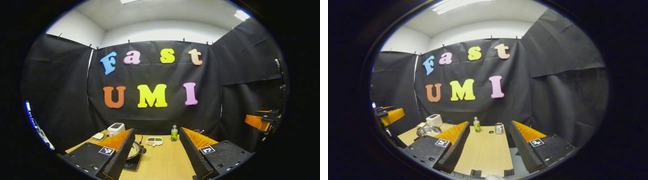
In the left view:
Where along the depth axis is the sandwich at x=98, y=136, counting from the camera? 57.9 centimetres
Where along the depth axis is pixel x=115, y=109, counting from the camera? 92.4 centimetres
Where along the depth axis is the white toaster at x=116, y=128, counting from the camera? 66.6 centimetres
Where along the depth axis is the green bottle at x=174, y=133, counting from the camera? 66.2 centimetres
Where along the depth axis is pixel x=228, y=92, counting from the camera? 79.7 centimetres
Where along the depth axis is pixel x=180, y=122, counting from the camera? 95.3 centimetres
